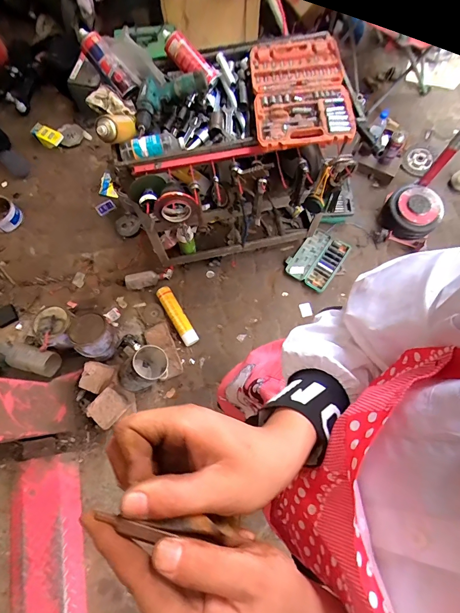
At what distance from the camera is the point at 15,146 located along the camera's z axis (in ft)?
5.60

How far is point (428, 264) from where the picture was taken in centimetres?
28.3

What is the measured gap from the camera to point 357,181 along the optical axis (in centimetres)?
155.7

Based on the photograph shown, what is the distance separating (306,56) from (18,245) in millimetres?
1466

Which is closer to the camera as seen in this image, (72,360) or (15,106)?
(72,360)

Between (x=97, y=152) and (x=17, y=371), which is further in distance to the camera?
(x=97, y=152)

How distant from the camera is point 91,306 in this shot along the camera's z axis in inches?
60.90

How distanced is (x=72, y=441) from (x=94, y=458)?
110 millimetres

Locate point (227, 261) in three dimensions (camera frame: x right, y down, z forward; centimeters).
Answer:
(-1.1, -20.9, 156.1)

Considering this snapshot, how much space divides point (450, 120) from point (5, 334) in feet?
7.50

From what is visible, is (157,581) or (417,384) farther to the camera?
(417,384)

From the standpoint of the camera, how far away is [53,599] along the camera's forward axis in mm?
1206

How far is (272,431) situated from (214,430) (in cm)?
5.4

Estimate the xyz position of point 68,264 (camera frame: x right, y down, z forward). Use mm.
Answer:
(-758, -196, 1585)

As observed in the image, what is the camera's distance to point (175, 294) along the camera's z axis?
156.0 centimetres

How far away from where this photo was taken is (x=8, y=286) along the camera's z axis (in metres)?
1.55

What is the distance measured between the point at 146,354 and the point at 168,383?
158mm

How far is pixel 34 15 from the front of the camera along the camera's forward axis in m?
1.79

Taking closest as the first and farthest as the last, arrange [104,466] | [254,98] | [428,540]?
[428,540]
[254,98]
[104,466]

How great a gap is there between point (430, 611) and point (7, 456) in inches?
61.58

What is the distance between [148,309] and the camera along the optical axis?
1525 mm

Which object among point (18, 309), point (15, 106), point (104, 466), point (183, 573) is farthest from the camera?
point (15, 106)

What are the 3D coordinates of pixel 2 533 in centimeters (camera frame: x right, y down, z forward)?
(-87.7, 87.7, 130.0)
